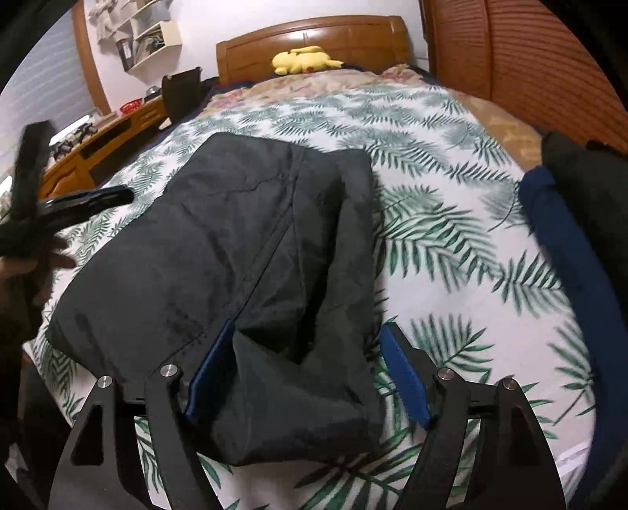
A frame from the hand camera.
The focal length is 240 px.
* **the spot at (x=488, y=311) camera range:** 142 millimetres
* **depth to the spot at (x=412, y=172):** 303 millimetres
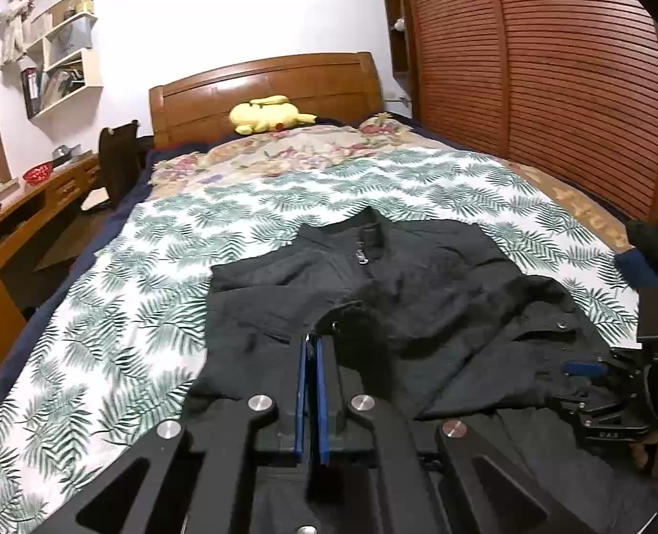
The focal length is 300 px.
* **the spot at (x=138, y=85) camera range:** 1304 millimetres
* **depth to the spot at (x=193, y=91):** 1406 millimetres
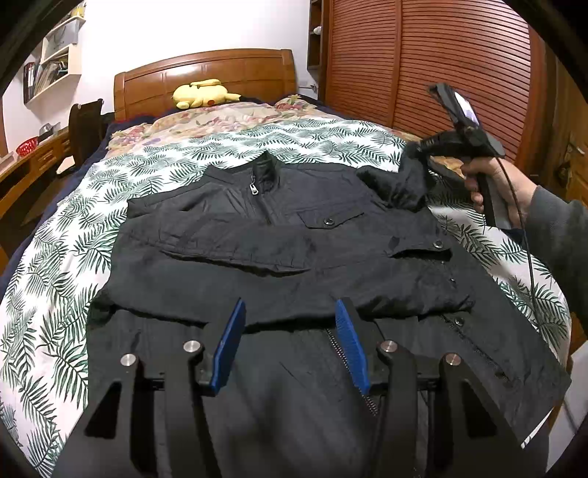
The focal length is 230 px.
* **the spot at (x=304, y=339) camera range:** 192 millimetres
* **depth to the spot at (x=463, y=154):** 236 millimetres
